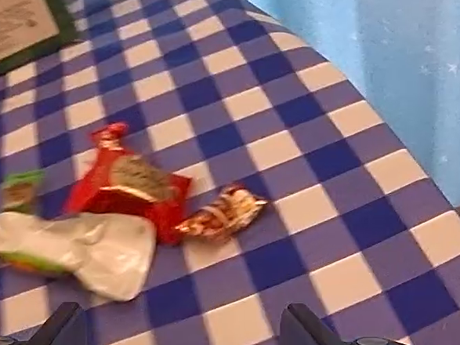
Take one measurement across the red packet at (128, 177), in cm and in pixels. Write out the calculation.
True size ≈ 5.9 cm
Opposite edges: (91, 166), (186, 196)
Size in pixels = √((186 - 91)² + (196 - 166)²) = 100 px
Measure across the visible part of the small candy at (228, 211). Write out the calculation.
True size ≈ 3.9 cm
Opposite edges: (197, 237), (252, 193)
Size in pixels = √((252 - 197)² + (237 - 193)²) = 70 px
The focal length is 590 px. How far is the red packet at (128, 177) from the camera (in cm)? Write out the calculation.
Distance from the camera = focal length · true size / size in pixels = 590 · 5.9 / 100 = 34.8 cm
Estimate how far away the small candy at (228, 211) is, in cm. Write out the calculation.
Distance from the camera = focal length · true size / size in pixels = 590 · 3.9 / 70 = 32.9 cm
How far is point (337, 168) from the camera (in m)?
0.333
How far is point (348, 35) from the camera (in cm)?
89.0
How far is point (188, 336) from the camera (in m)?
0.281
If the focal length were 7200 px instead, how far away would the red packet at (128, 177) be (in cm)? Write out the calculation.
Distance from the camera = focal length · true size / size in pixels = 7200 · 5.9 / 100 = 424.8 cm
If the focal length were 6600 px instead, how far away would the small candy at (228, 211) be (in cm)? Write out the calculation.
Distance from the camera = focal length · true size / size in pixels = 6600 · 3.9 / 70 = 367.7 cm
